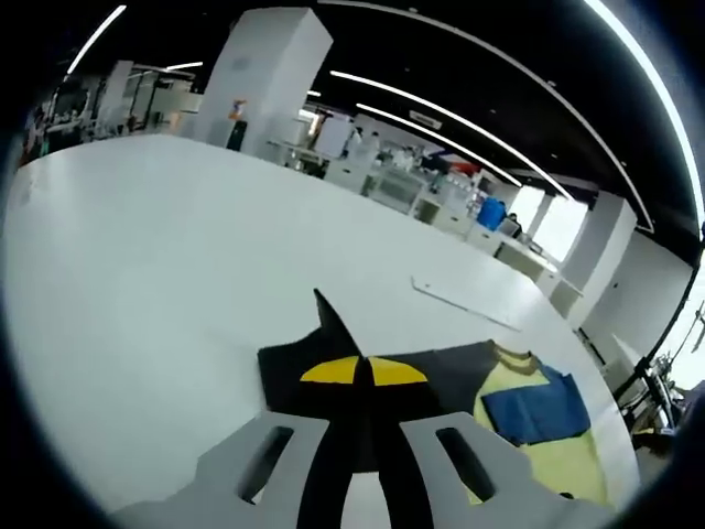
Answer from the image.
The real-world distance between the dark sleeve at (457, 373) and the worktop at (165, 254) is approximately 41.7 centimeters.
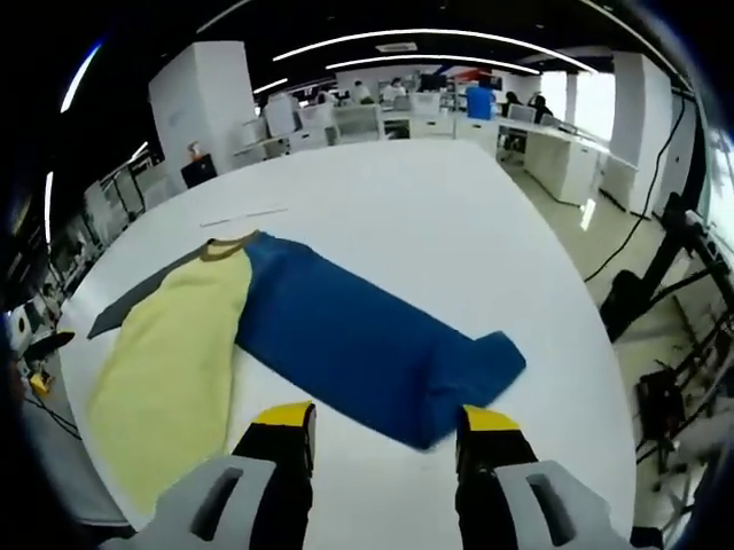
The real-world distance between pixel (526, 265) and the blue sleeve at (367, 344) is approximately 20.3 centimeters.
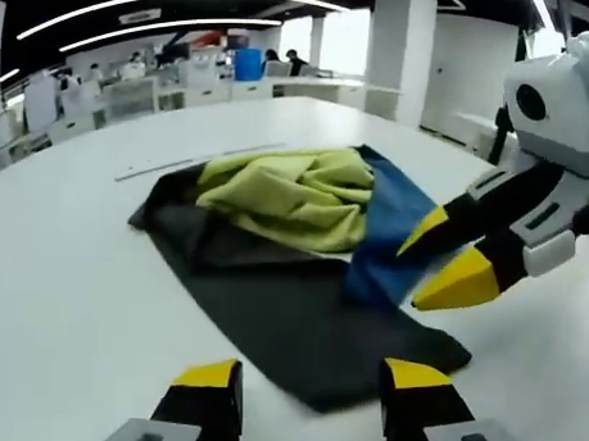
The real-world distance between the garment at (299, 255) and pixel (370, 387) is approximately 11.0 centimeters.
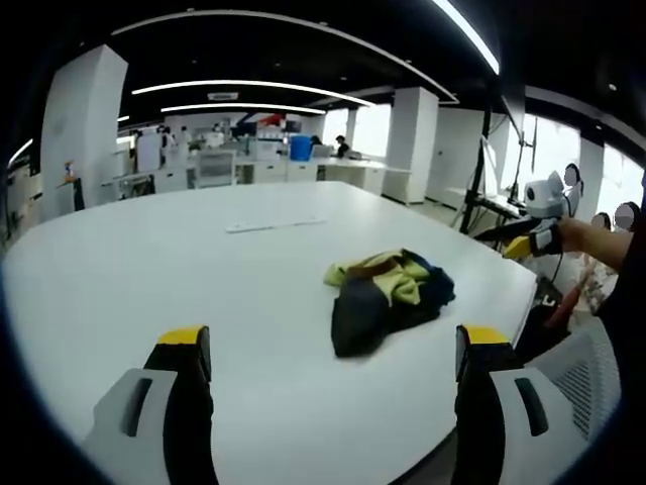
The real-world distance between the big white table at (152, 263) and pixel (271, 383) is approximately 35.4 centimeters.
